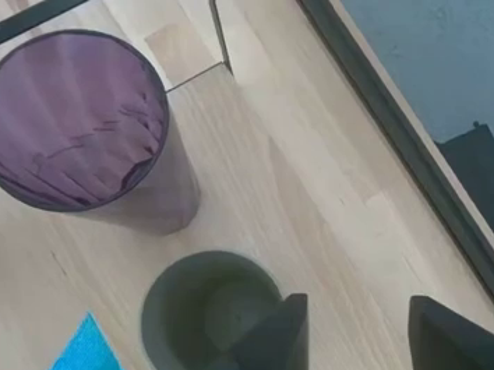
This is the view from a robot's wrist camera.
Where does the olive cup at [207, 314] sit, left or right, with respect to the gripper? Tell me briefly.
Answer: The answer is left.
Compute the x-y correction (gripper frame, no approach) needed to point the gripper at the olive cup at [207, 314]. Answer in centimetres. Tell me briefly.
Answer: Shift 9.0 centimetres left and 11.7 centimetres down.
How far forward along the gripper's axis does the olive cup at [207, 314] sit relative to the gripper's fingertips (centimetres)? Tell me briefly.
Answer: Around 21.8 centimetres forward.
